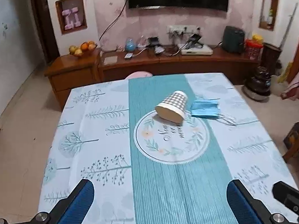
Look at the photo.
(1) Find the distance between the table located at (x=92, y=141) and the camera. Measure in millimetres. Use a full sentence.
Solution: The range from the camera to the table located at (x=92, y=141) is 450 millimetres.
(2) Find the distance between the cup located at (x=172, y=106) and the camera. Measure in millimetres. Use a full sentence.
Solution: The range from the camera to the cup located at (x=172, y=106) is 466 millimetres.
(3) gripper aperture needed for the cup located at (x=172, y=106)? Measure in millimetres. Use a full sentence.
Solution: The width across the cup located at (x=172, y=106) works out to 71 millimetres.
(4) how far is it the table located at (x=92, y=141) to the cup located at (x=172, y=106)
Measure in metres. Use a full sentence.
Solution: The direct distance between the table located at (x=92, y=141) and the cup located at (x=172, y=106) works out to 0.239 metres.
